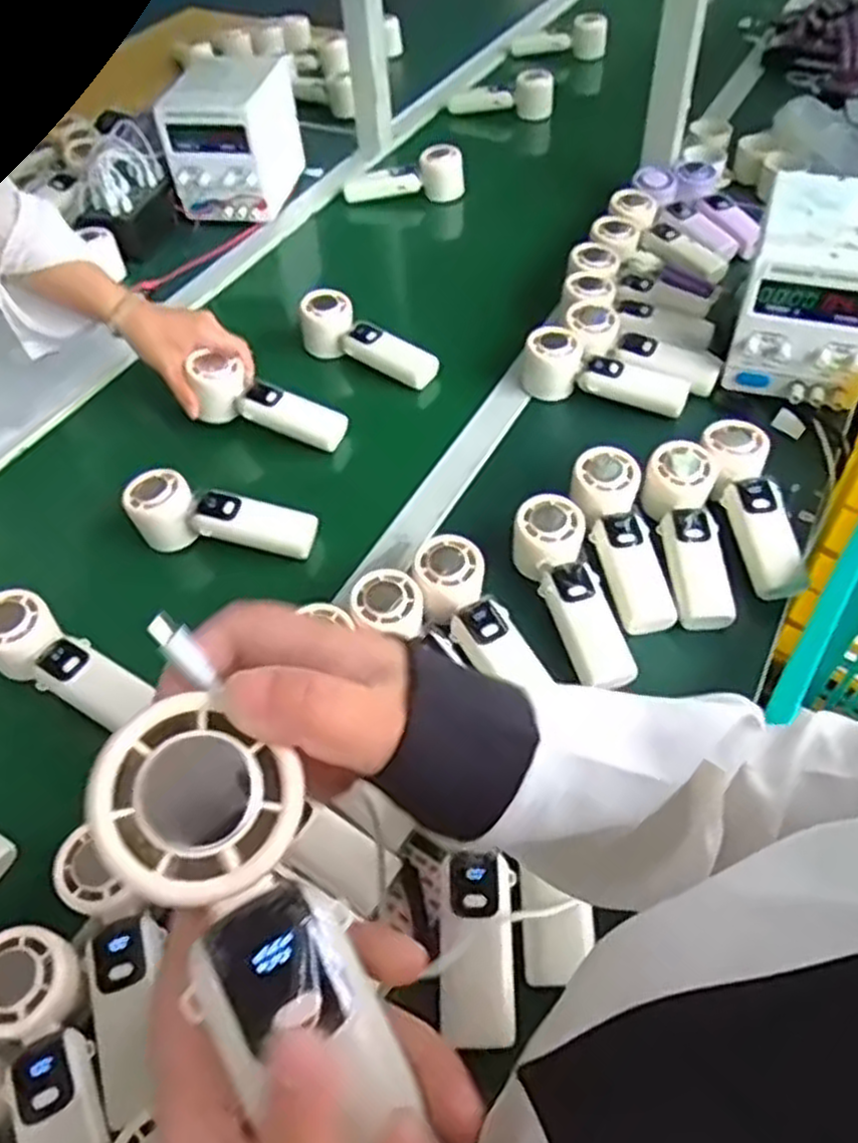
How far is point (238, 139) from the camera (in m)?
1.013
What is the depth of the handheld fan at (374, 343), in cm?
85.8
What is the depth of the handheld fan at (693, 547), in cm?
67.4
